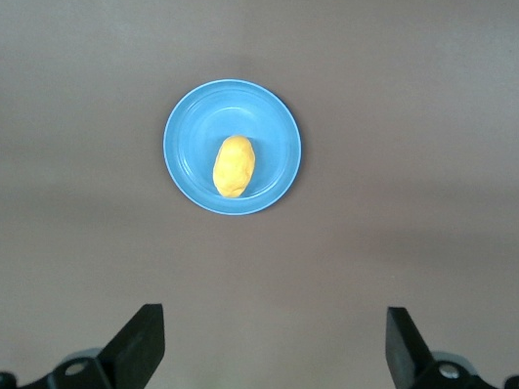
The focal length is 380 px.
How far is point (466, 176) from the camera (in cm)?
58.2
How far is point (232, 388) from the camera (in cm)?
66.6
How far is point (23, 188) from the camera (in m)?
0.584
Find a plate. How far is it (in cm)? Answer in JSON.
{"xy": [278, 125], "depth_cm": 55.6}
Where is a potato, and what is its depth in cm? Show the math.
Pixel: (234, 167)
Edges: (225, 197), (243, 136)
Span in the image = sqrt((243 - 225)^2 + (197 - 136)^2) = 64 px
Physical span ≈ 9.0 cm
Distance from the camera = focal length * physical span / span in the image = 380 * 9.0 / 64 = 53.4 cm
